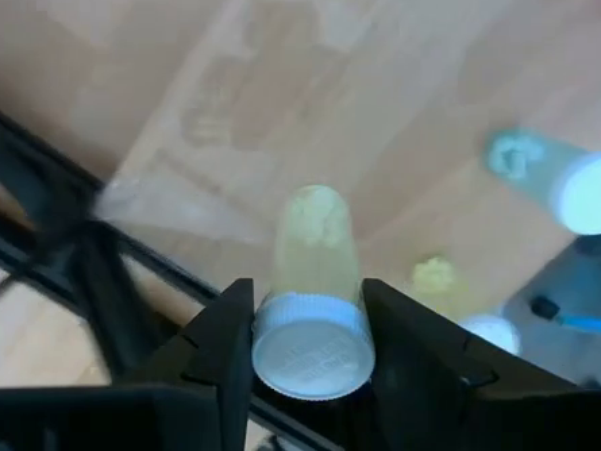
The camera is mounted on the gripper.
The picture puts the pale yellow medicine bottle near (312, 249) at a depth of 0.113 m.
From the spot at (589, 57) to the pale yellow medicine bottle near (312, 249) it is 0.159 m.
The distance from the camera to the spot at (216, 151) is 0.200 m.
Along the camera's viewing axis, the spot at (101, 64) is 0.222 m out.
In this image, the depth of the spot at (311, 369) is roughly 0.094 m.
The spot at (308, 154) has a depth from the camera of 0.202 m.
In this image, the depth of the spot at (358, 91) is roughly 0.192 m.
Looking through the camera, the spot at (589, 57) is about 0.190 m away.
